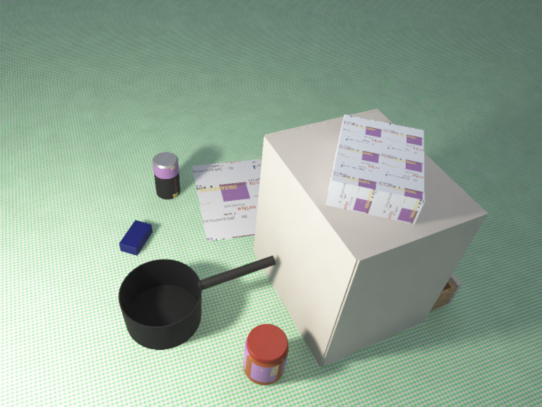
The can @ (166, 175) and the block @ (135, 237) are 18.2 cm apart.
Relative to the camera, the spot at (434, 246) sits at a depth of 83.5 cm.
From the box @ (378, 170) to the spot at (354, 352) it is 43.7 cm.
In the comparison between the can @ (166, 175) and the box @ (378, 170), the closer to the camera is the box.
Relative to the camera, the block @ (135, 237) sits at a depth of 116.6 cm.
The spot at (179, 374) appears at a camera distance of 96.6 cm.
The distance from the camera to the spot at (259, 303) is 109.8 cm.
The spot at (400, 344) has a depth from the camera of 105.5 cm.
